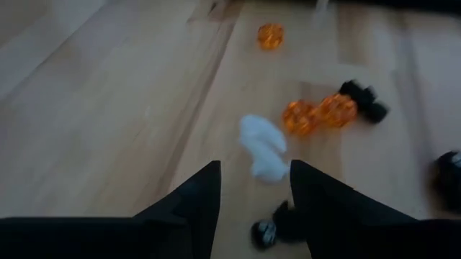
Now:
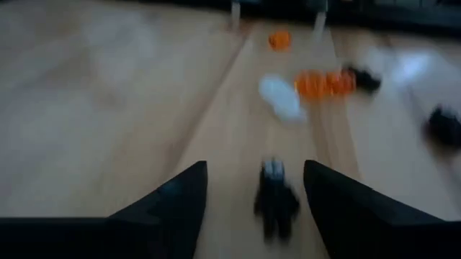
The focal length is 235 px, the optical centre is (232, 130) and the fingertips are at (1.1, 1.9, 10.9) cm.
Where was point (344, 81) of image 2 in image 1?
[341, 114]
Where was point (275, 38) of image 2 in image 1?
[265, 34]
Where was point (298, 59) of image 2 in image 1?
[292, 64]
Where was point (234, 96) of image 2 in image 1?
[212, 135]
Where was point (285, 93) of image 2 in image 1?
[271, 138]
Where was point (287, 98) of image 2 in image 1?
[272, 147]
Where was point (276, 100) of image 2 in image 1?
[259, 150]
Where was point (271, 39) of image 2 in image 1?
[261, 33]
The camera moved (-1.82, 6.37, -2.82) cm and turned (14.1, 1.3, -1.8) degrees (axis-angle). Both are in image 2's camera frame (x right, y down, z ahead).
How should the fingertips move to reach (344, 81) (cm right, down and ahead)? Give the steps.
Match in image 1: (341, 114)
Lens distortion: small
Without the rotation = (341, 114) rotated by (-14.1, -1.3, 1.8) degrees = (336, 176)
Shift in y = 176 - 81 = 95 px
Pixels from centre = 176 - 130 = 46 px
Depth = (focal length * move down - pixels from centre * move ahead) / shift = (235 * 6.37 - 46 * (-2.82)) / 95 = (1496.95 - (-129.72)) / 95 = 1626.67 / 95 = 17.1 cm
Right of the camera = (x - centre x) * depth / focal length = (344 - 232) * 17.1 / 235 = 8.1 cm
Down from the camera = (y - centre y) * depth / focal length = (81 - 130) * 17.1 / 235 = -3.6 cm
Offset = (right, down, depth) - fingertips = (8.1, -3.6, 17.1) - (1.1, 1.9, 10.9) = (7.0, -5.5, 6.2) cm
Between the fingers? no
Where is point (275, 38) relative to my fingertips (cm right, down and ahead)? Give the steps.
Match in image 1: (265, 34)
Lens distortion: small
Without the rotation = (265, 34) rotated by (-14.1, -1.3, 1.8) degrees = (260, 98)
Shift in y = 98 - 38 = 60 px
Pixels from centre = 98 - 130 = -32 px
Depth = (focal length * move down - pixels from centre * move ahead) / shift = (235 * 6.37 - (-32) * (-2.82)) / 60 = (1496.95 - 90.24) / 60 = 1406.71 / 60 = 23.4 cm
Right of the camera = (x - centre x) * depth / focal length = (275 - 232) * 23.4 / 235 = 4.3 cm
Down from the camera = (y - centre y) * depth / focal length = (38 - 130) * 23.4 / 235 = -9.2 cm
Offset = (right, down, depth) - fingertips = (4.3, -9.2, 23.4) - (1.1, 1.9, 10.9) = (3.2, -11.1, 12.5) cm
Between the fingers? no
